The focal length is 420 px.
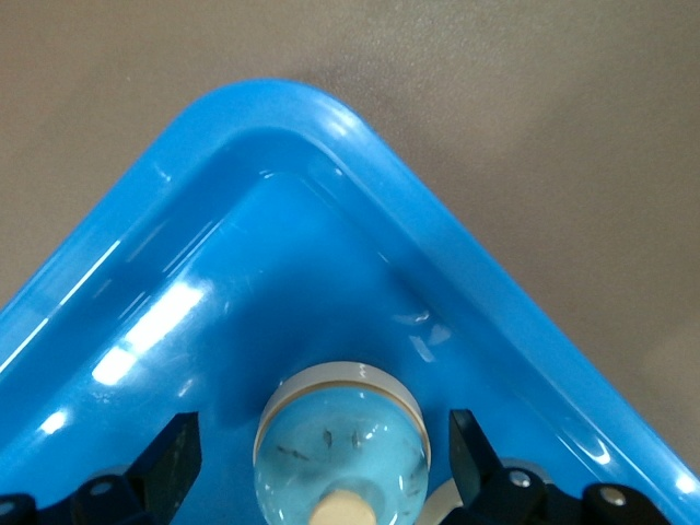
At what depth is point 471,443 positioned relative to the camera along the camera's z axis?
123 millimetres

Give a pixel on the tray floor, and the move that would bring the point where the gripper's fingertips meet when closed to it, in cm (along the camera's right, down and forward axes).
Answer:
(273,231), offset (-1.6, -7.1, -1.7)

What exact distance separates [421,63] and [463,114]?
0.022 meters

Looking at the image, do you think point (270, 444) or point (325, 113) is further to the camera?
point (270, 444)

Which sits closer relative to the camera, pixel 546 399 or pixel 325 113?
pixel 325 113

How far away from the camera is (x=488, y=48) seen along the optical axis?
0.142 metres

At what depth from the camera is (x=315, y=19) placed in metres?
0.139

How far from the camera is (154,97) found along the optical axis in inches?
5.57

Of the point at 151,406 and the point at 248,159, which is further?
the point at 151,406

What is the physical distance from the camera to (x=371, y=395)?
13.5cm

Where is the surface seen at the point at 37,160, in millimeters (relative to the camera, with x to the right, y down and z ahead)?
(-108, -36, 144)

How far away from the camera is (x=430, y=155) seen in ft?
0.485

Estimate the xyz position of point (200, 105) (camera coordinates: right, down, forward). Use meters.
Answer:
(-0.039, -0.041, 0.109)

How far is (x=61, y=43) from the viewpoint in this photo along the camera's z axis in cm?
13.8

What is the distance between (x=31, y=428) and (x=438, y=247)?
6.18 inches

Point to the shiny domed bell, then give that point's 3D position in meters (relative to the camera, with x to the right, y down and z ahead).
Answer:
(341,446), at (-0.003, 0.055, 0.127)

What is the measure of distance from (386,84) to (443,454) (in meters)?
0.140

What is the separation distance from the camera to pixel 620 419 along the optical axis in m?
0.132

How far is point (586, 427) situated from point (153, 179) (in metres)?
0.151
